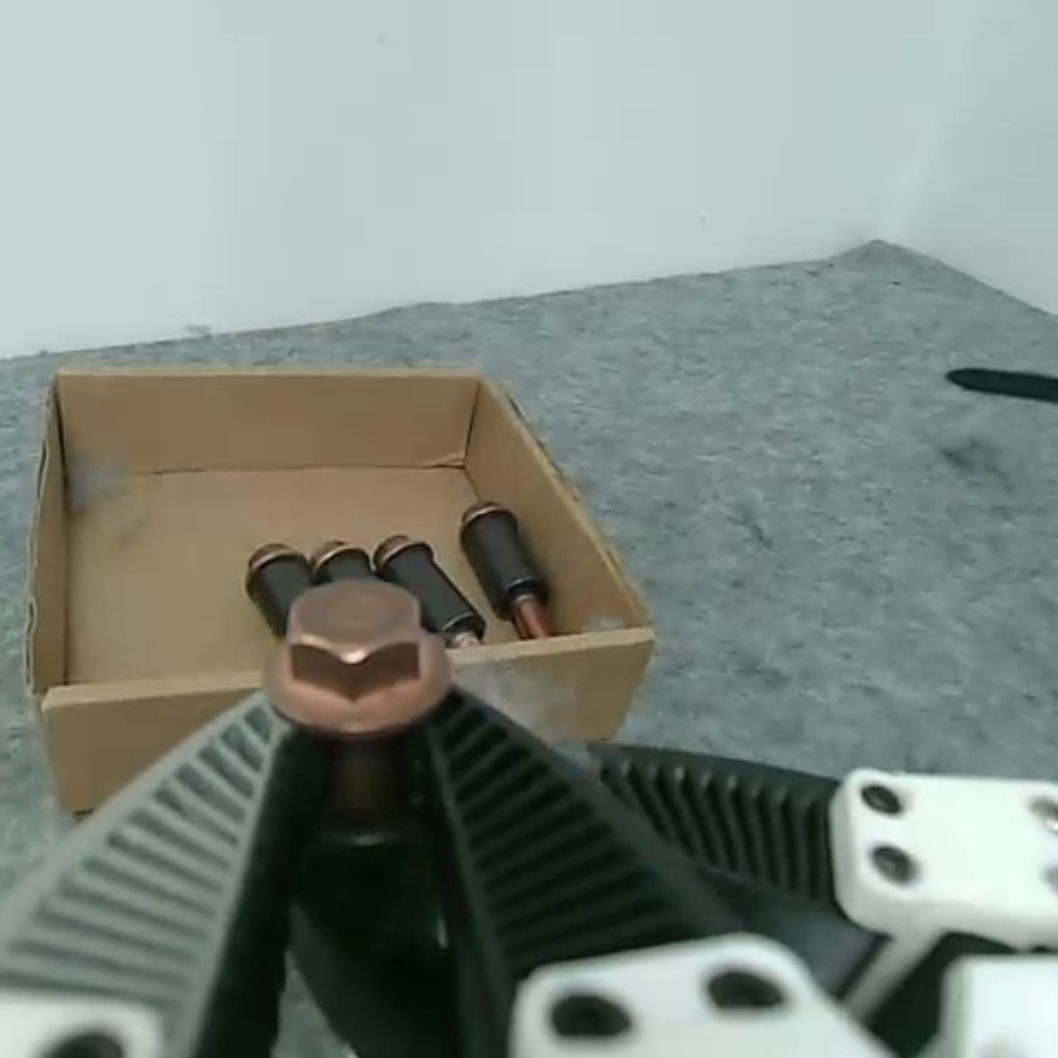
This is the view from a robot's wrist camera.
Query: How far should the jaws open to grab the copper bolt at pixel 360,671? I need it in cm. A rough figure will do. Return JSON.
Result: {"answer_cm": 2}
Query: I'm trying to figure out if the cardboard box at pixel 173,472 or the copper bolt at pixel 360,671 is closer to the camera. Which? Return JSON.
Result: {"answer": "copper bolt"}
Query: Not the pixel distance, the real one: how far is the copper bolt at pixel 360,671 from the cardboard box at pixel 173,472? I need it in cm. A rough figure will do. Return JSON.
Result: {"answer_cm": 26}
